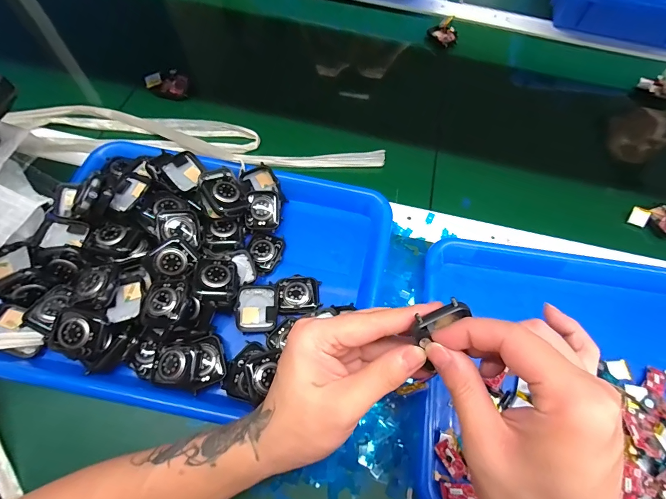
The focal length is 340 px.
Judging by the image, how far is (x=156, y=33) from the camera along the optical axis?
1298 millimetres

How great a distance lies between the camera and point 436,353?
0.618ft

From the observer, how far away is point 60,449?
0.995 feet

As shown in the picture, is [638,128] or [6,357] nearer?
[6,357]

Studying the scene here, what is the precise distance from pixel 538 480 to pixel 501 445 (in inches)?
0.78

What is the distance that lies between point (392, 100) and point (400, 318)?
101.2 centimetres

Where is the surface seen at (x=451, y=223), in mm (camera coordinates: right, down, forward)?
(140, -30, 389)

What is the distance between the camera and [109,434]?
1.054ft

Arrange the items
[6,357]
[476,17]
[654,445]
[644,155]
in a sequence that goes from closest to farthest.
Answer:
[654,445] < [6,357] < [476,17] < [644,155]

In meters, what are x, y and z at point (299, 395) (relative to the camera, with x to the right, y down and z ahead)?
(-0.018, 0.084, 0.194)

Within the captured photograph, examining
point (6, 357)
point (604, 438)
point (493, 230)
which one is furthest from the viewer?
point (493, 230)

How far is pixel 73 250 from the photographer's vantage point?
328mm

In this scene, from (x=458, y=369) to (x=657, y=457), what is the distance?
0.815 ft

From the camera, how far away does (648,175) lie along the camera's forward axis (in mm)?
1189

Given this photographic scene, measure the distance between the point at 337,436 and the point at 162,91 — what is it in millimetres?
474

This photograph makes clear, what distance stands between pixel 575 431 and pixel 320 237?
0.938ft

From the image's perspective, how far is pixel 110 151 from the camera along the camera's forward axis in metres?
0.394

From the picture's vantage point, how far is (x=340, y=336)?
0.655 ft

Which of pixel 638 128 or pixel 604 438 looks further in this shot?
pixel 638 128

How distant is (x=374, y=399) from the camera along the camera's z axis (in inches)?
7.62

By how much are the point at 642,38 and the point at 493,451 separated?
0.716 metres

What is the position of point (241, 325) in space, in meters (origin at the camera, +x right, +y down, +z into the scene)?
(-0.084, 0.072, 0.323)

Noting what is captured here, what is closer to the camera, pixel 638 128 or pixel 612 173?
pixel 638 128
